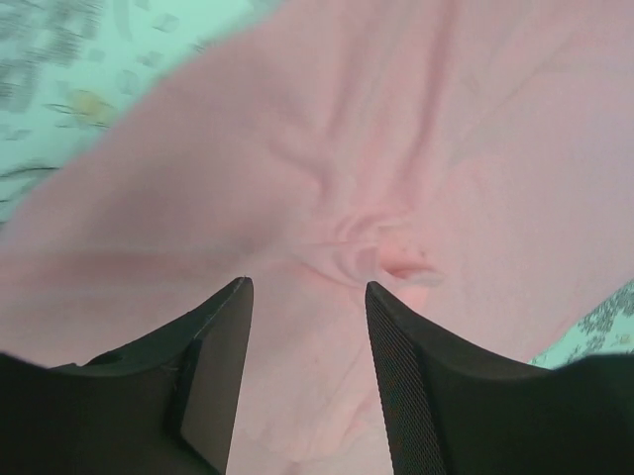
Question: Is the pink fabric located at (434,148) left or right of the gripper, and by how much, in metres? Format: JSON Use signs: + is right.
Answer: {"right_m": 0.071}

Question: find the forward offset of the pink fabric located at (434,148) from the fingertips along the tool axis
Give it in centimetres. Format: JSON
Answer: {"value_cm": 9.6}

